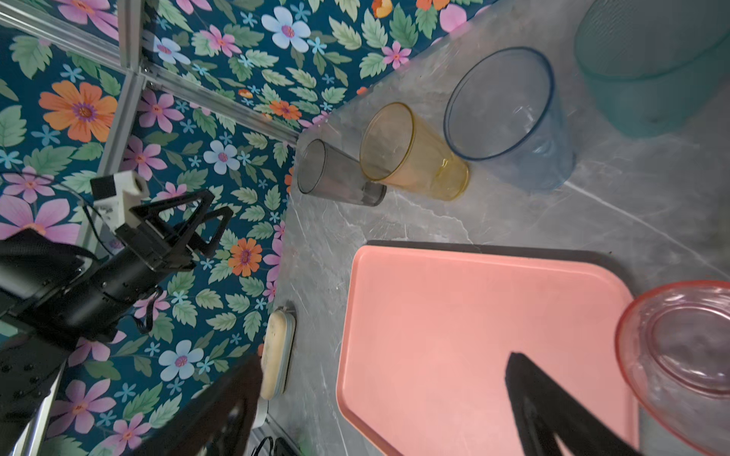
How far do the arm's fingertips sit from the salmon-pink plastic tray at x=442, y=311 (m)?
Answer: 0.271 meters
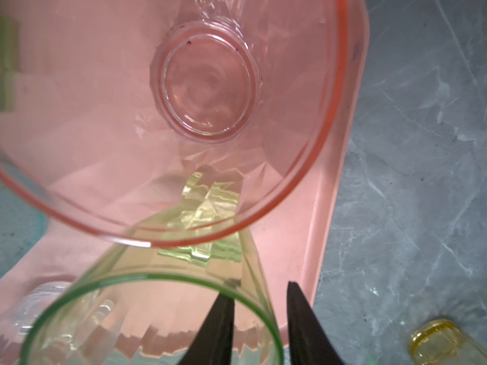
How far do the arm's fingertips sit from the pink faceted tumbler (m)?
Answer: 0.114 meters
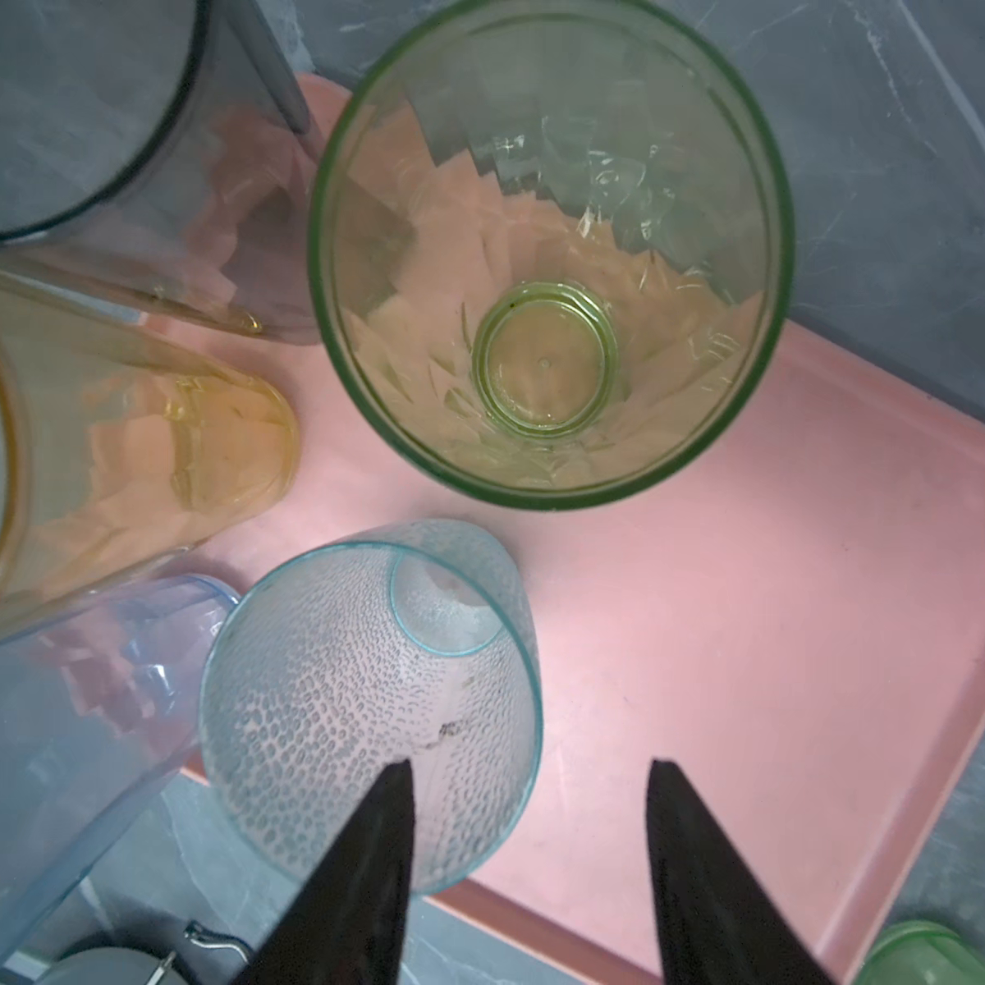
How far do the arm's fingertips sit from the salmon-pink plastic tray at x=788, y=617 (m)?
Answer: 0.182 meters
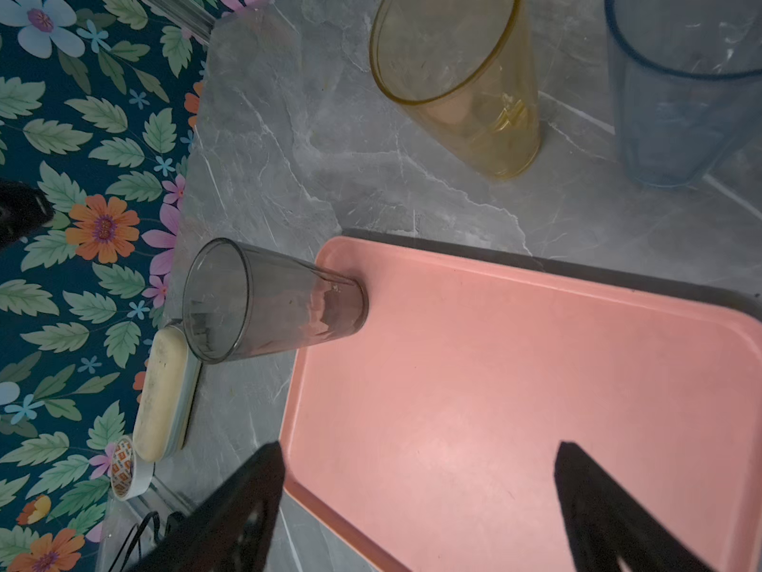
How far do the arm's fingertips sit from the salmon-pink plastic tray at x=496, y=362 (m)?
Answer: 0.183 meters
